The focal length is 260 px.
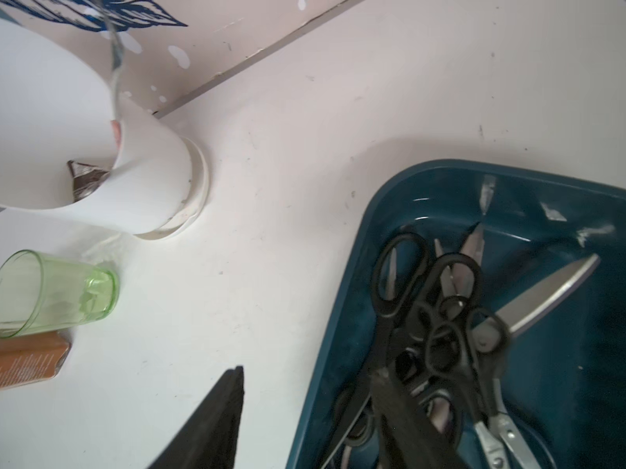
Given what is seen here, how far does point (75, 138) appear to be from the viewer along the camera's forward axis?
226 mm

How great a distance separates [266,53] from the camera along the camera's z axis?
0.319 m

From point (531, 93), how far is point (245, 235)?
273 mm

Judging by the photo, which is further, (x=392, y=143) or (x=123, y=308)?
(x=123, y=308)

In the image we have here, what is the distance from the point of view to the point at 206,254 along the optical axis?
0.876ft

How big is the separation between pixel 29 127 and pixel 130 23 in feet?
0.584

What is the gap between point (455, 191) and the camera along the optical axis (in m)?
0.189

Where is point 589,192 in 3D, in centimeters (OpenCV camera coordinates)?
(14.8, -2.1, 14.7)

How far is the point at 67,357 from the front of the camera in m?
0.283

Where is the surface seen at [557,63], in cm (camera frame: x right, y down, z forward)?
(20.1, -13.2, 22.4)

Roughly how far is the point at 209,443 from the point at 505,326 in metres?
0.179

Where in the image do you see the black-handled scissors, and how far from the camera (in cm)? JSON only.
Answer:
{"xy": [439, 325], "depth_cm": 17.6}

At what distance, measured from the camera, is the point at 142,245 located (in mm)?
290

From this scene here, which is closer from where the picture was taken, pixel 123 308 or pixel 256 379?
pixel 256 379

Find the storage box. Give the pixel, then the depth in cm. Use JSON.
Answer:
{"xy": [436, 179], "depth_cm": 18.1}

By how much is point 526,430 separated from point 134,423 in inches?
12.59

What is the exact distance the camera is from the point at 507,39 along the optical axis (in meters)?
0.239

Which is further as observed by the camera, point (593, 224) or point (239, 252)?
point (239, 252)

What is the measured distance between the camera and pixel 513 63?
9.17 inches
